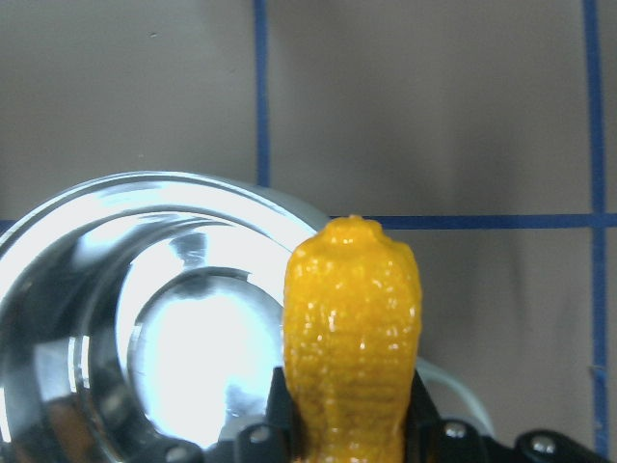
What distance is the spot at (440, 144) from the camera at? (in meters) approximately 0.326m
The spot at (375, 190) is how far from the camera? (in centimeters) approximately 33.1cm
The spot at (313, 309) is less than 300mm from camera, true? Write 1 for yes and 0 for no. 1
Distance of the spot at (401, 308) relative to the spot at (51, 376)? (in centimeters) approximately 23.5cm
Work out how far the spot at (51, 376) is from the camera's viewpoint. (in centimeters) approximately 26.5cm
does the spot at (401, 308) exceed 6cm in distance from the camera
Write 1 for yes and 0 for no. 1
